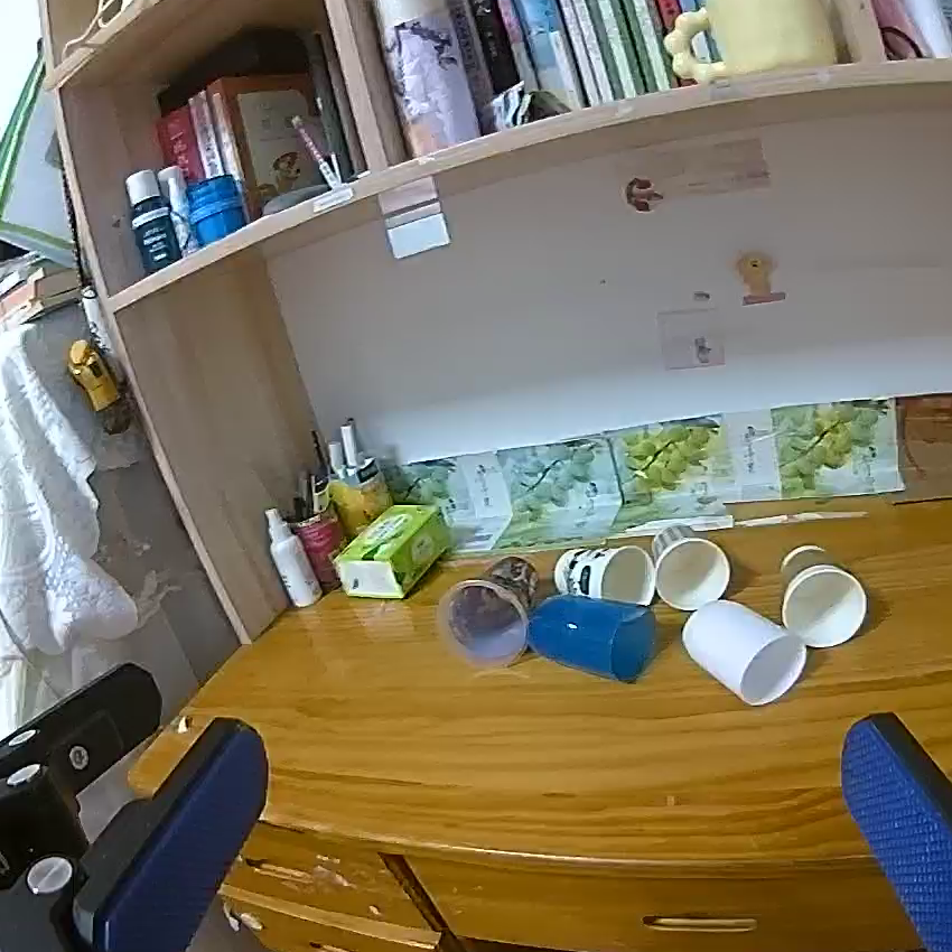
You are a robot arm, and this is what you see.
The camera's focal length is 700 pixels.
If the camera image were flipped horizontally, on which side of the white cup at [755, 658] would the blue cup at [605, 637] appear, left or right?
Right
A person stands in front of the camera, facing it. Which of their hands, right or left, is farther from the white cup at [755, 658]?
Right
